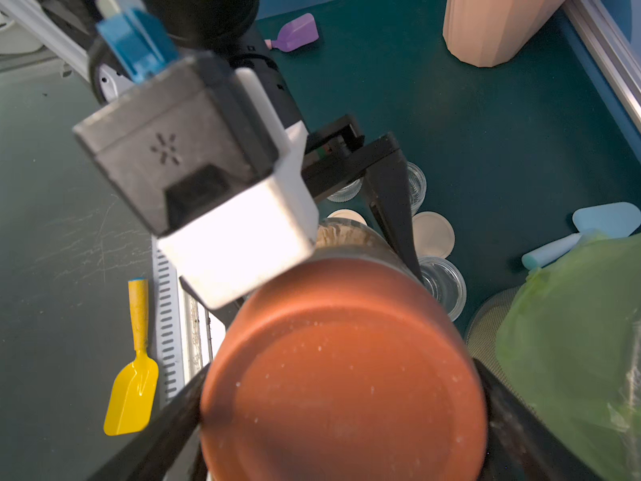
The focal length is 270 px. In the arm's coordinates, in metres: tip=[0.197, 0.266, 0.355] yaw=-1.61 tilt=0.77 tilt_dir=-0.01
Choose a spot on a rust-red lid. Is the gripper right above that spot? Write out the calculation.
Rust-red lid: pixel (343, 375)
Where the gripper would land: (334, 378)
Gap right in the picture ≈ 0.004 m
Gap up in the picture ≈ 0.006 m
Picture right, in the arm's axes = (cos(yaw), sin(yaw)) = (cos(-1.61), sin(-1.61)) = (-0.039, -0.999)
Picture up, in the arm's axes = (-sin(yaw), cos(yaw)) = (0.999, -0.039)
Move = gap right * picture right + gap up * picture up = 0.004 * (-0.039, -0.999) + 0.006 * (0.999, -0.039) = (0.006, -0.004) m
Goal = tip + move = (0.197, 0.266) + (0.006, -0.004) = (0.203, 0.262) m
Distance to move = sqrt(0.006^2 + (-0.004)^2) = 0.007 m
Lined up (within 0.02 m)? 0.007 < 0.02, so yes
